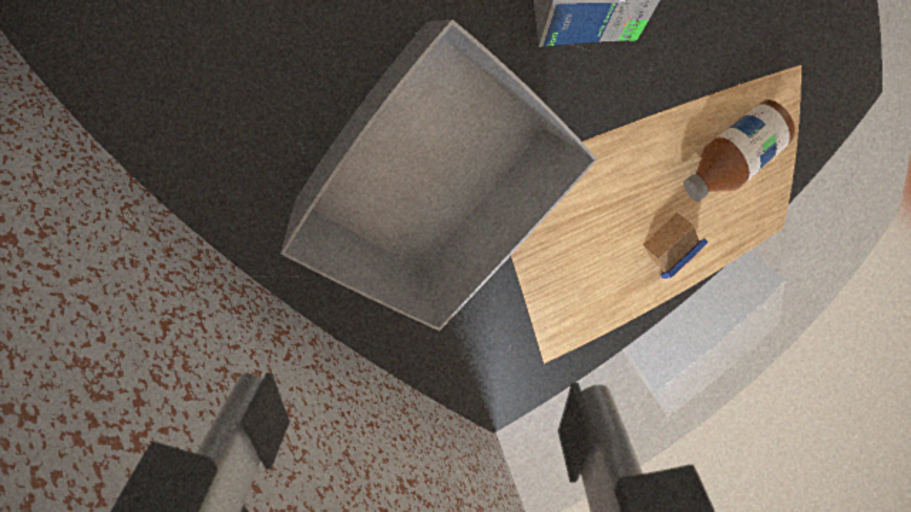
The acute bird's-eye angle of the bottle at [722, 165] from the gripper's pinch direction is 34 deg.
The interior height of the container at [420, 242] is 8.6cm.
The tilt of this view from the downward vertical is 36 deg.
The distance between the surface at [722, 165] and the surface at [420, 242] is 34.1cm.
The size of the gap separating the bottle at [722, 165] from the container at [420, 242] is 18.1cm.
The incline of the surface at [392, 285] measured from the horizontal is 90 deg.
